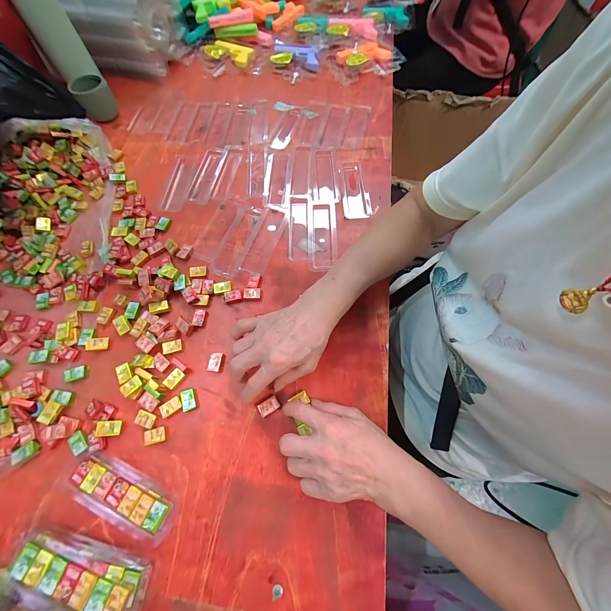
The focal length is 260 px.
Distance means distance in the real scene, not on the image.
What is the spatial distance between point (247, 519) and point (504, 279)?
367mm

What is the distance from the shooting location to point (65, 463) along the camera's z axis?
32.0 cm

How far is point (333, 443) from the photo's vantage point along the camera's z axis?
26.1 centimetres

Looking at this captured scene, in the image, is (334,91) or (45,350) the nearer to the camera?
(45,350)

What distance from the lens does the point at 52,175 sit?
477 mm

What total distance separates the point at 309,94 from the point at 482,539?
0.790 m

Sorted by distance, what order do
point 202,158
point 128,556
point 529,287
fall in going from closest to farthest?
point 529,287, point 128,556, point 202,158

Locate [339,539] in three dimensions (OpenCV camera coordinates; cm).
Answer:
(3.7, 25.2, 28.3)

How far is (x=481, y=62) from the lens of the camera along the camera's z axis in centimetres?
77.5

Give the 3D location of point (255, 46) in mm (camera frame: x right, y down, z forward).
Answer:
(-122, -632, 641)

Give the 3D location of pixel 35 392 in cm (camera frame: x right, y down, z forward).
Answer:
(-34.8, 11.2, 33.9)

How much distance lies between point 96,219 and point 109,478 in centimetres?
40.4

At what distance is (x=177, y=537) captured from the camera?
28.7 cm

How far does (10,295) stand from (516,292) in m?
0.668

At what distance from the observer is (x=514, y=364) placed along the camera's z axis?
23.4cm

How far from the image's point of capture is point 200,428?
0.330 metres

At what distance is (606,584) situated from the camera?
19.1cm

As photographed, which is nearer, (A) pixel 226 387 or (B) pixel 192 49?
(A) pixel 226 387

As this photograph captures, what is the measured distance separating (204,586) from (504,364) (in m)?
0.374

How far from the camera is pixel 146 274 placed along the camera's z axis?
1.316 feet

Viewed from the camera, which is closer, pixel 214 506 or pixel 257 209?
pixel 214 506

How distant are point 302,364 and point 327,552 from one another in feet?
0.648

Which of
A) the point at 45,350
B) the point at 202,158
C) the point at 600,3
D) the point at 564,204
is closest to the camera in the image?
the point at 564,204
